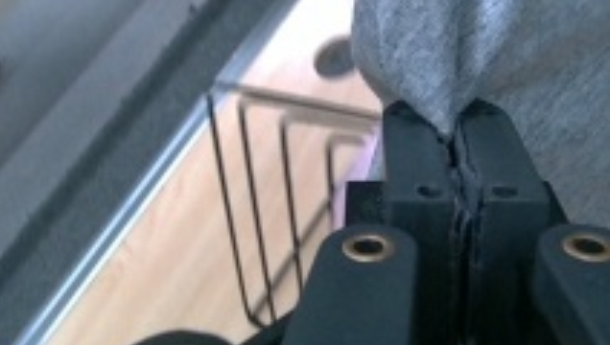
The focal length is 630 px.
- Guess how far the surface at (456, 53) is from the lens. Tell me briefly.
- 0.10m.
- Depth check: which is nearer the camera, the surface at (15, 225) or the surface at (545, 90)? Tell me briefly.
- The surface at (545, 90) is nearer.
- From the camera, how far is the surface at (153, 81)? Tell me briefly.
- Roughly 1.55m.
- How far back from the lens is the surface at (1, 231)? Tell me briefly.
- About 1.50m from the camera.
